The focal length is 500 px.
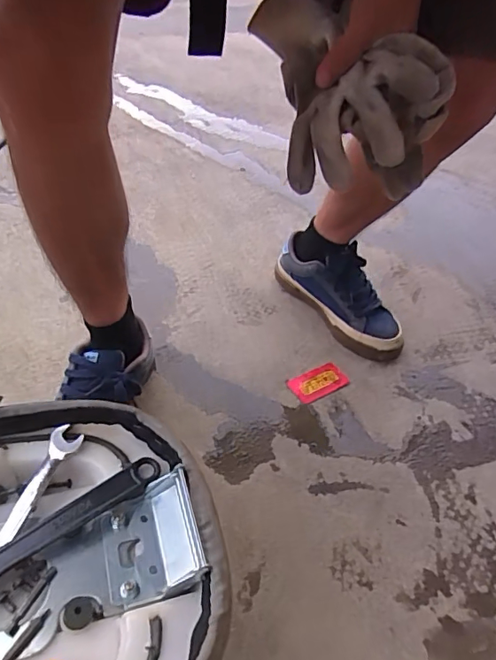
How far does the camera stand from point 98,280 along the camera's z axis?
53.7 cm

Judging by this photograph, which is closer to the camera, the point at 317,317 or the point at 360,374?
the point at 360,374

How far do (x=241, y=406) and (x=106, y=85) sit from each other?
0.44 m

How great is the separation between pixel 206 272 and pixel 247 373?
260 mm

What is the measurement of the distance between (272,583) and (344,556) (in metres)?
0.09

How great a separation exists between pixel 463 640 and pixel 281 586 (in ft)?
0.65

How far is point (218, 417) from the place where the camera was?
27.42 inches

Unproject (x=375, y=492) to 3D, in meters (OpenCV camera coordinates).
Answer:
(0.163, 0.208, 0.626)

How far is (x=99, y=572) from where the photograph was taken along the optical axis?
37.2 cm

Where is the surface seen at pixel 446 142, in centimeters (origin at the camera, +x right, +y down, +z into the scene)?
(20.9, -19.6, 52.8)

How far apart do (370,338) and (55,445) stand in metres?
0.51

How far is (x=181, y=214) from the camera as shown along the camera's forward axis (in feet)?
3.51

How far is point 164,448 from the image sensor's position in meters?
0.42

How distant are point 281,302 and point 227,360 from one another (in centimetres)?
17.5

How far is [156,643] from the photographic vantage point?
32.3 cm

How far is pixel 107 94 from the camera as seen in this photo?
0.42 m

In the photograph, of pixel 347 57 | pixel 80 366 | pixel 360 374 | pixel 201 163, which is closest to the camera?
pixel 347 57

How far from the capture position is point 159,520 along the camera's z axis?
392 millimetres

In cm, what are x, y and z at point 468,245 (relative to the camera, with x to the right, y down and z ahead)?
(47.5, -18.1, 107.1)

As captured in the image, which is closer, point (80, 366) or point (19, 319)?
point (80, 366)

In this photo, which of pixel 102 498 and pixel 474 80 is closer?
pixel 102 498

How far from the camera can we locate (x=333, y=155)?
433 millimetres

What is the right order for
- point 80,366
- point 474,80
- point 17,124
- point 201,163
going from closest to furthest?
point 17,124 → point 474,80 → point 80,366 → point 201,163
